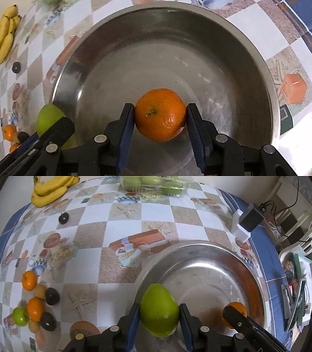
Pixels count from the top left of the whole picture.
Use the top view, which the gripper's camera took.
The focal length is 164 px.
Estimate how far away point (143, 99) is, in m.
0.119
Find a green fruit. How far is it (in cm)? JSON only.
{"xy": [48, 119], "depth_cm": 12.5}
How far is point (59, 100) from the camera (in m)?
0.171
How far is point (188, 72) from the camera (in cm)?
15.7
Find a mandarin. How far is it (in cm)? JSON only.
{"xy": [160, 113], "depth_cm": 10.7}
